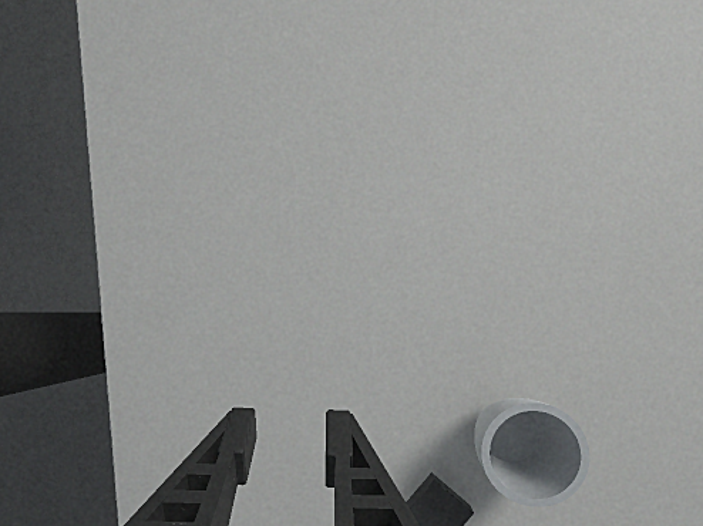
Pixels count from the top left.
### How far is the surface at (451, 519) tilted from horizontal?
About 0 deg.

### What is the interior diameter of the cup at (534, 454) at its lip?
About 53mm.

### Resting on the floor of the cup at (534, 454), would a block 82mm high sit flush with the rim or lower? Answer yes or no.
No.

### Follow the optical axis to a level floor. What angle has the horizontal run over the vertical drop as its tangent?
About 7 deg.

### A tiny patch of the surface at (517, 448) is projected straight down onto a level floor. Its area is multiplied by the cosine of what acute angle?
About 0 deg.

